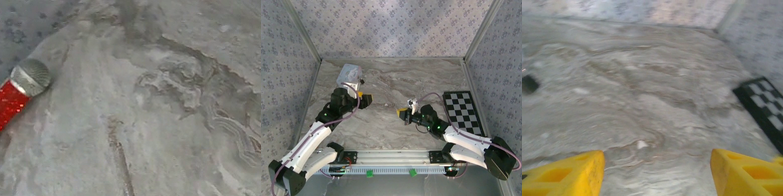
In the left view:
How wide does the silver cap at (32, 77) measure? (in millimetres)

Just about 47mm.

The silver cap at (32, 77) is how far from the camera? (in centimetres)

Approximately 51.6cm.

